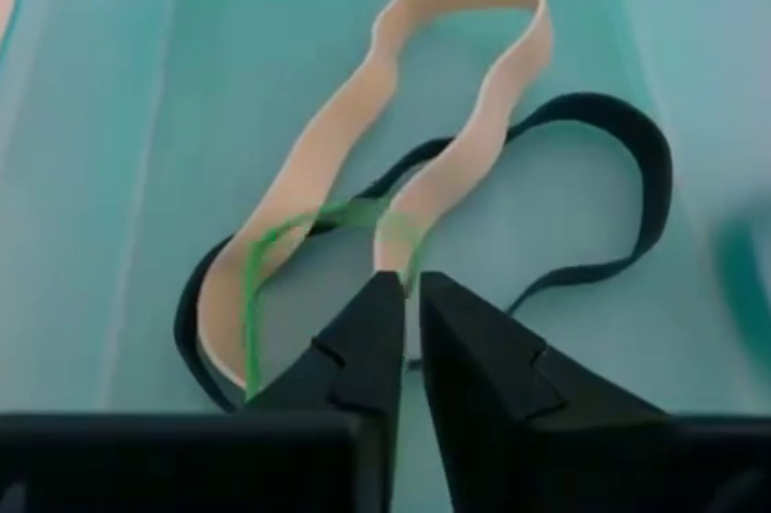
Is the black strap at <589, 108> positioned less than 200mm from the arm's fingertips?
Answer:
Yes
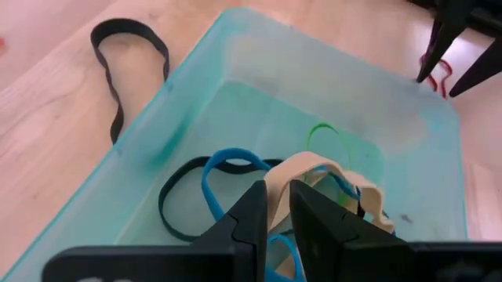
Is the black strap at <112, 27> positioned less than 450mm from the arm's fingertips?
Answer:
Yes
